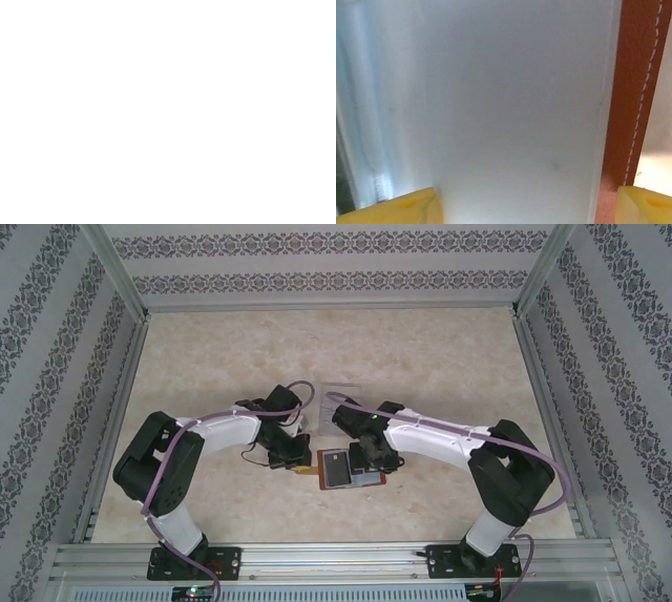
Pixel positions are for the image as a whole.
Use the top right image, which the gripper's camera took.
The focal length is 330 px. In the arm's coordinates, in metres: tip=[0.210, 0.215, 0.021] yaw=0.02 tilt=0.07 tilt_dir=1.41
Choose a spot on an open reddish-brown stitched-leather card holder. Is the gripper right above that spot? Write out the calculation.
Open reddish-brown stitched-leather card holder: pixel (648, 68)
Where the gripper would land: (533, 199)
Gap right in the picture: about 0.029 m
Gap up in the picture: about 0.039 m
Picture right, in the arm's axes = (cos(yaw), sin(yaw)) = (cos(0.02), sin(0.02)) = (1.000, 0.020)
Picture up, in the arm's axes = (-sin(yaw), cos(yaw)) = (-0.020, 1.000)
Move = gap right * picture right + gap up * picture up = 0.029 * (1.000, 0.020) + 0.039 * (-0.020, 1.000) = (0.028, 0.040) m
Target = tip + move = (0.210, 0.215) + (0.028, 0.040) = (0.238, 0.255) m
Length of the move = sqrt(0.028^2 + 0.040^2) = 0.049 m
Lined up (within 0.02 m)? 0.049 >= 0.02, so no
